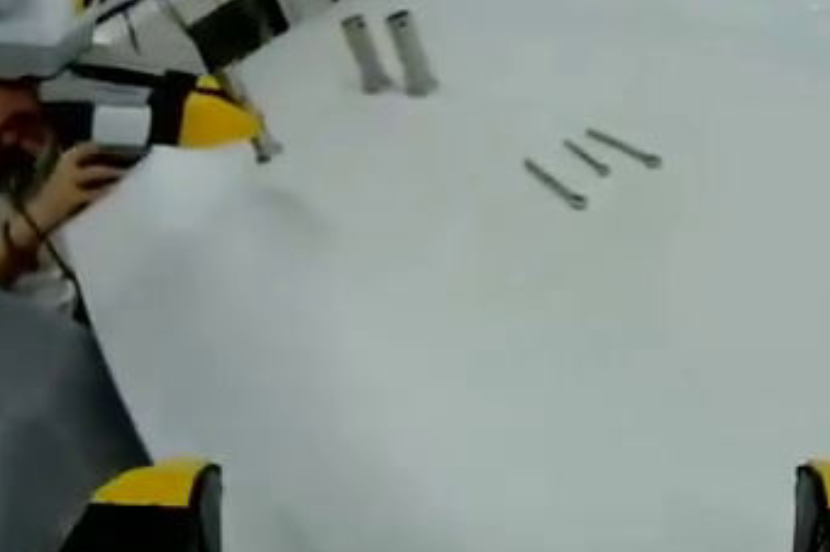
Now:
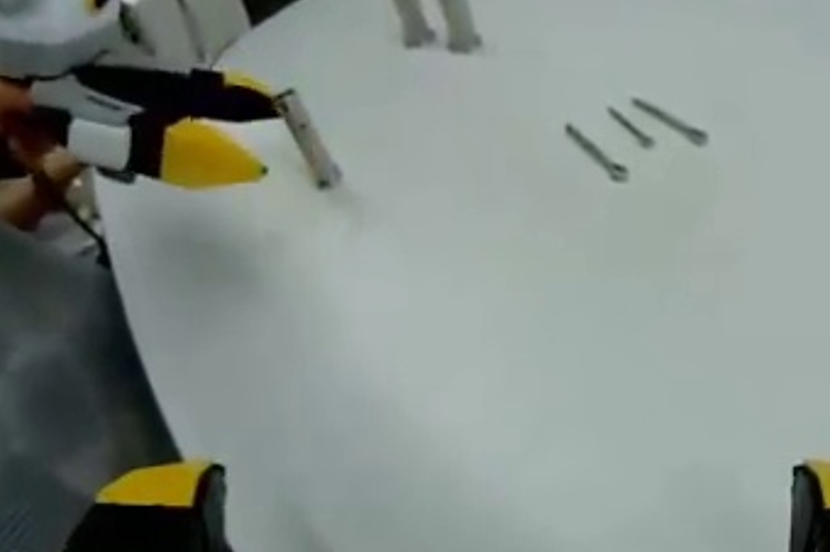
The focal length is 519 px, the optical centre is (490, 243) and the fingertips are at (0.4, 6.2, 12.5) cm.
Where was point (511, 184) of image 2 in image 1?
[475, 219]
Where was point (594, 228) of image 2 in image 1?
[558, 258]
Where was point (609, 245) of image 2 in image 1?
[574, 271]
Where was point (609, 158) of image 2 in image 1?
[568, 188]
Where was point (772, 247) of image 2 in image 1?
[733, 260]
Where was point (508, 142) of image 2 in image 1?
[470, 179]
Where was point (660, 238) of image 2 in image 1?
[623, 260]
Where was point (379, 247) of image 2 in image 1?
[349, 284]
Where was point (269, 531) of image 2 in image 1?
out of view
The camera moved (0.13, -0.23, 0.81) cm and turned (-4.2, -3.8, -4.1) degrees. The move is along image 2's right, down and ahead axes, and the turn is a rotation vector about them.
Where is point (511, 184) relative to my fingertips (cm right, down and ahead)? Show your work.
Same point in image 1: (475, 219)
Lens distortion: small
Without the rotation = (475, 219) rotated by (4.2, 3.8, 4.1) degrees = (513, 181)
Disparity in y = 181 - 184 = -3 px, too small to triangulate
Depth ≈ 25.8 cm
Right of the camera = (x - centre x) × depth / focal length = (511 - 490) × 25.8 / 519 = 1.0 cm
Down from the camera = (y - centre y) × depth / focal length = (184 - 243) × 25.8 / 519 = -2.9 cm
Offset = (right, down, depth) - fingertips = (1.0, -2.9, 25.8) - (0.4, 6.2, 12.5) = (0.6, -9.1, 13.3) cm
Would the fingertips close on that exact spot? no
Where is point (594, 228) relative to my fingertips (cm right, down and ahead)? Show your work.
Same point in image 1: (558, 258)
Lens distortion: small
Without the rotation = (558, 258) rotated by (4.2, 3.8, 4.1) degrees = (593, 226)
Disparity in y = 226 - 228 = -2 px, too small to triangulate
Depth ≈ 22.7 cm
Right of the camera = (x - centre x) × depth / focal length = (594 - 490) × 22.7 / 519 = 4.5 cm
Down from the camera = (y - centre y) × depth / focal length = (228 - 243) × 22.7 / 519 = -0.7 cm
Offset = (right, down, depth) - fingertips = (4.5, -0.7, 22.7) - (0.4, 6.2, 12.5) = (4.1, -6.9, 10.2) cm
Would the fingertips close on that exact spot? no
